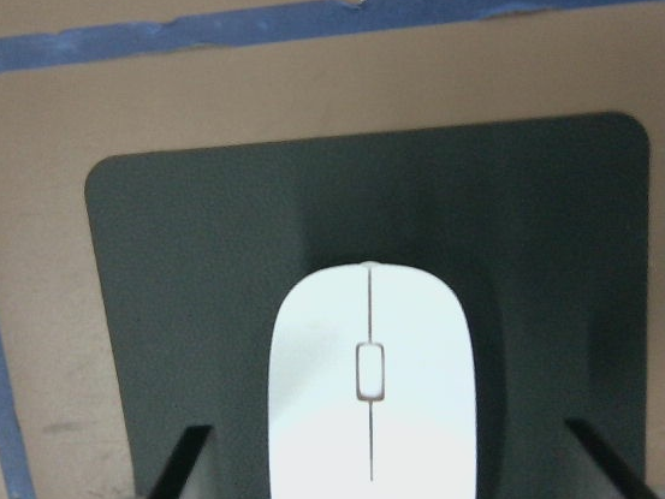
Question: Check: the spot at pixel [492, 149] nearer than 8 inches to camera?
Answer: Yes.

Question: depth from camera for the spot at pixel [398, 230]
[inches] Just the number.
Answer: 6.5

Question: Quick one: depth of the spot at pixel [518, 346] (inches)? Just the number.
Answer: 6.7

